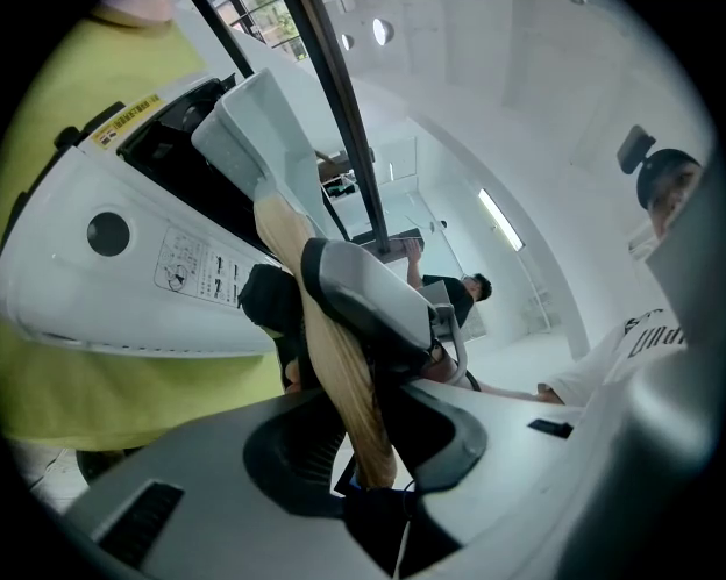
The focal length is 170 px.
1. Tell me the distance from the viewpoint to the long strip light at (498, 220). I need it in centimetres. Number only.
234.7
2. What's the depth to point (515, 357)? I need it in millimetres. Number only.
2376
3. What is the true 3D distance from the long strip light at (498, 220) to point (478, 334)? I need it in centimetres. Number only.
200.8
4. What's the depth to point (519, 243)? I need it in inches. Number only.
80.3
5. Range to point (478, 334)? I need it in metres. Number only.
2.775
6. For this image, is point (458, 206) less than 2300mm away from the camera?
No
